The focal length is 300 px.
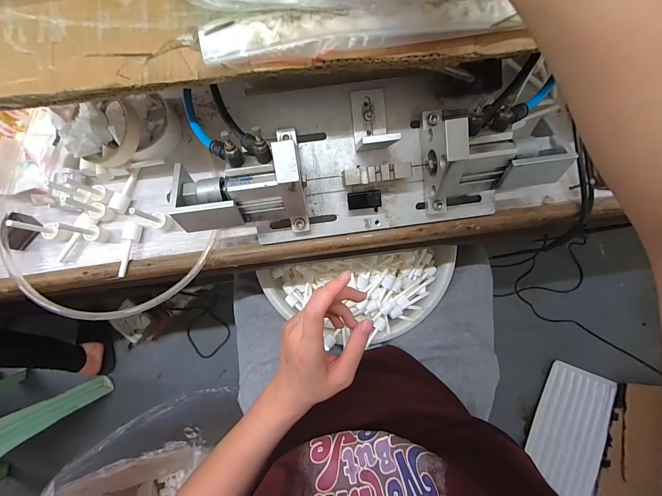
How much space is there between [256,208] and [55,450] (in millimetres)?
1493

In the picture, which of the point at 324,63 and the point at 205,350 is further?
the point at 205,350

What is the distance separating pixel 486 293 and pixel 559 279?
0.719m

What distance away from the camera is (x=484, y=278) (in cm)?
56.9

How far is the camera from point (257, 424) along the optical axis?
29.5 cm

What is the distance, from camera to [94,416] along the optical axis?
47.71 inches

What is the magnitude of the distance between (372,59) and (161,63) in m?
0.169

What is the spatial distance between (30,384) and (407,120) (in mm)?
1497

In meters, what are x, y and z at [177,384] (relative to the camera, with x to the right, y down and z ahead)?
(-0.522, 0.466, 1.005)

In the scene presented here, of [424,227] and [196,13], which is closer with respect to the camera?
[196,13]

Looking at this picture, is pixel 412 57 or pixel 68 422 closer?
pixel 412 57

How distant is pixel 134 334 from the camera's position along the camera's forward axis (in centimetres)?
96.1

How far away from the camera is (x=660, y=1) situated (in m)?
0.112

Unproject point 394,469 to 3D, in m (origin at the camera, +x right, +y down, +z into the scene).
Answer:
(0.051, 0.179, 0.239)

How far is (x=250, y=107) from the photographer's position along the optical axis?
319 millimetres

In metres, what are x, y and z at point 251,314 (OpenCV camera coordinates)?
(-0.148, 0.123, 0.547)

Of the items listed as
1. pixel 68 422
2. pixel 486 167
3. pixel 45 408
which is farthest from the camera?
pixel 68 422

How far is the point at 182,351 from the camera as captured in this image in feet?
3.374

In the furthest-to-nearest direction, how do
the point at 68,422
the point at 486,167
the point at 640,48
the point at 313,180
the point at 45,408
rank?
1. the point at 68,422
2. the point at 45,408
3. the point at 313,180
4. the point at 486,167
5. the point at 640,48

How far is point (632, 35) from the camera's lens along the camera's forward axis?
119 millimetres

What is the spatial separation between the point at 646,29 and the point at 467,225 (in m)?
0.249

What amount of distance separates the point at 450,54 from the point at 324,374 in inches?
11.41

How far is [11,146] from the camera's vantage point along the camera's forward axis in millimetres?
344
